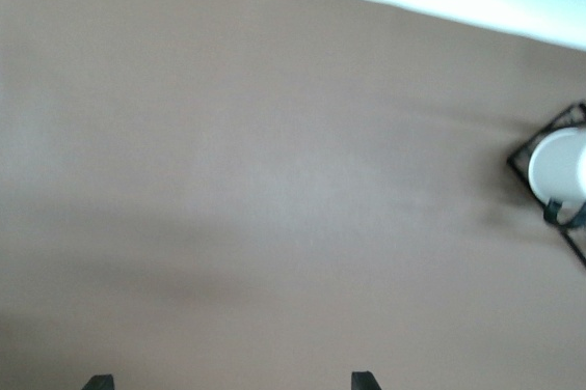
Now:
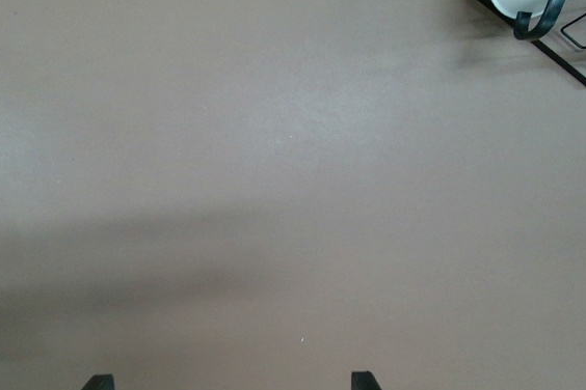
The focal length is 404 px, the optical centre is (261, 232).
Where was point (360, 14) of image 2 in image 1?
[405, 148]
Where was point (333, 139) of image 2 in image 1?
[349, 255]
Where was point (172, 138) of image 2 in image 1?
[194, 209]
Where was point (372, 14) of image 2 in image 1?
[416, 152]
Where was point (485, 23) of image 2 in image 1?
[514, 190]
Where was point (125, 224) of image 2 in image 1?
[118, 279]
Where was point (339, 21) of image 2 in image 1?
[384, 149]
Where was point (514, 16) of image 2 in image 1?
[546, 201]
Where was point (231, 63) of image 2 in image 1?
[272, 156]
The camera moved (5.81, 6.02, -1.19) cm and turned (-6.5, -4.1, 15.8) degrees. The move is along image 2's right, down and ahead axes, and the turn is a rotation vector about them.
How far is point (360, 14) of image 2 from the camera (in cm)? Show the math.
In image 1: (405, 148)
Lens distortion: small
Corrected for the turn = (405, 148) rotated by (6.5, 4.1, -15.8) degrees = (407, 53)
Shift in x = 407 − 360 = 47 px
Pixels from centre = 407 − 261 = 146 px
Depth = (focal length × move right − pixels from centre × move ahead) / shift = (404 × 5.81 − 146 × (-1.19)) / 47 = (2347.24 − (-173.74)) / 47 = 2520.98 / 47 = 53.6 cm
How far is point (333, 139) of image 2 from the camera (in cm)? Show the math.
In image 1: (349, 255)
Lens distortion: small
Corrected for the turn = (349, 255) rotated by (6.5, 4.1, -15.8) degrees = (377, 180)
Shift in x = 377 − 333 = 44 px
Pixels from centre = 377 − 261 = 116 px
Depth = (focal length × move right − pixels from centre × move ahead) / shift = (404 × 5.81 − 116 × (-1.19)) / 44 = (2347.24 − (-138.04)) / 44 = 2485.28 / 44 = 56.5 cm
